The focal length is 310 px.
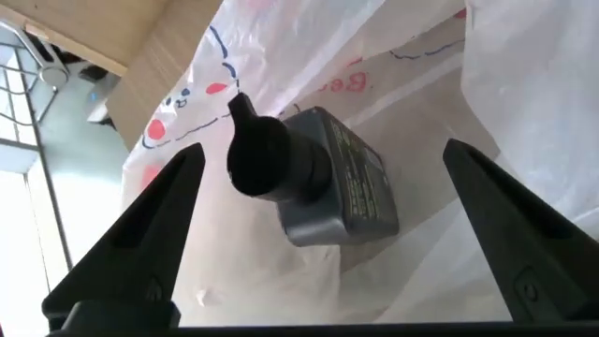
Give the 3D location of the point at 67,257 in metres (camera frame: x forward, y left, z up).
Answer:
(1.623, 1.231, -0.481)

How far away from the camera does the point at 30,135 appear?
212.0cm

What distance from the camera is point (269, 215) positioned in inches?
9.82

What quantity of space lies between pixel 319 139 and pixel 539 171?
10.7cm

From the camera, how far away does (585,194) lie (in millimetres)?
123

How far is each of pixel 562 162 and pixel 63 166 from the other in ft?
7.722

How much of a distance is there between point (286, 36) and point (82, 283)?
12.3cm

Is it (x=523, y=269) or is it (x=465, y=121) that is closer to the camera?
(x=523, y=269)

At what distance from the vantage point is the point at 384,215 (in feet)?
0.578

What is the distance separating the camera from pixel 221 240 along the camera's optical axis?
0.233 metres

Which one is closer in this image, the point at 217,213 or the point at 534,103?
the point at 534,103

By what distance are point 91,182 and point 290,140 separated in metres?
1.951

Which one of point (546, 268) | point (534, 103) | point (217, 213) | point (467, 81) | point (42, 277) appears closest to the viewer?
point (546, 268)

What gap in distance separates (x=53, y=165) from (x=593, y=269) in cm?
247.9

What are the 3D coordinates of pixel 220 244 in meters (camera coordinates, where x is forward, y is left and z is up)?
(0.232, 0.059, -0.058)

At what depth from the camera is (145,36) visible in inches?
17.56

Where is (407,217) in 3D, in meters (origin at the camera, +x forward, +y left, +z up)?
(0.202, -0.072, -0.033)

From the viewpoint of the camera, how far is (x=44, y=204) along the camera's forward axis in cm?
186.0

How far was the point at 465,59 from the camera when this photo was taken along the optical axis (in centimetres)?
19.1

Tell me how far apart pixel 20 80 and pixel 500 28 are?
325.6 cm

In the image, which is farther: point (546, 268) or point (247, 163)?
point (247, 163)

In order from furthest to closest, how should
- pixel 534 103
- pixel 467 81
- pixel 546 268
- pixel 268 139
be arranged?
pixel 467 81 > pixel 534 103 > pixel 268 139 > pixel 546 268

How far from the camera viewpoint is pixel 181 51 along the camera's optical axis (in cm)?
38.0
